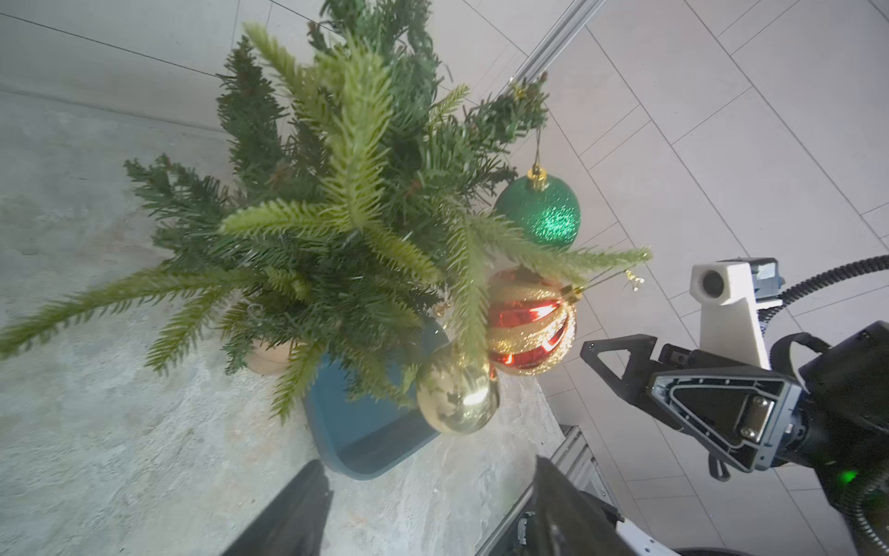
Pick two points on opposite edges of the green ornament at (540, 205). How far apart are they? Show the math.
True size ~ 5.1 cm
Endpoints: (514, 181), (575, 237)
Size in pixels = sqrt((575 - 514)**2 + (237 - 181)**2) = 83 px
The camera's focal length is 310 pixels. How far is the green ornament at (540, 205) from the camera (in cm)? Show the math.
Distance from the camera = focal length * true size / size in pixels = 310 * 5.1 / 83 = 19.0 cm
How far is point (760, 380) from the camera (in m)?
0.23
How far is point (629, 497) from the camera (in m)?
0.71
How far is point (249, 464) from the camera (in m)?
0.34
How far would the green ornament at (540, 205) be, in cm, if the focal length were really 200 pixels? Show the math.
Distance from the camera = focal length * true size / size in pixels = 200 * 5.1 / 83 = 12.3 cm
